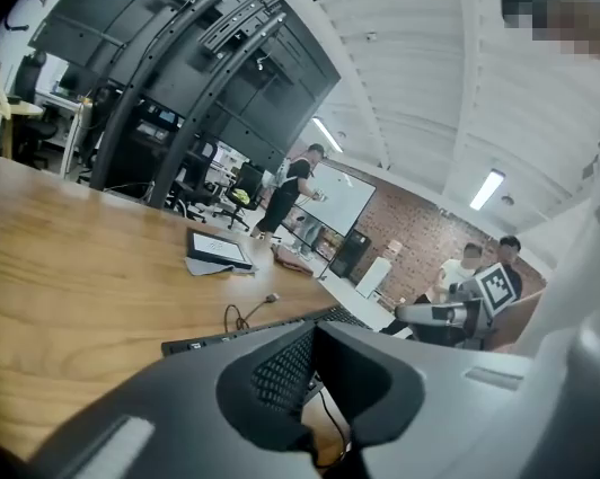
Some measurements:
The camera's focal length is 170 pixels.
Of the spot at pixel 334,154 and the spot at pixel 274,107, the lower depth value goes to the spot at pixel 274,107.
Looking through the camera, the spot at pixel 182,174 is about 1.5 m away.
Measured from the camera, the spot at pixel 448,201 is 2.8 m away.
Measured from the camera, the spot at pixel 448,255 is 2.7 m away.
